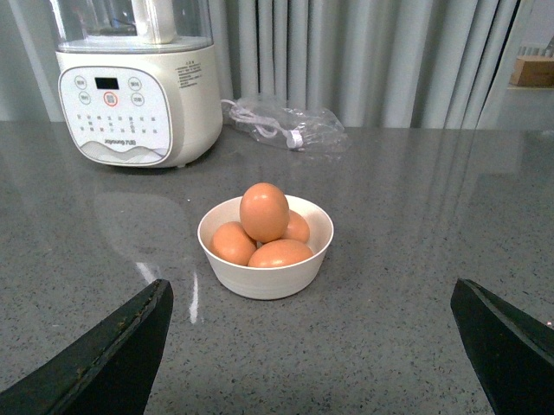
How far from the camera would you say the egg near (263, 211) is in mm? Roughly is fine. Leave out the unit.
280

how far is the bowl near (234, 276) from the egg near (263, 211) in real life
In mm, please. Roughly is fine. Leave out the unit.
57

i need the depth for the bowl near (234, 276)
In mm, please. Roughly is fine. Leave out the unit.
272

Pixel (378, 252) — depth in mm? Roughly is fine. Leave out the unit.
347

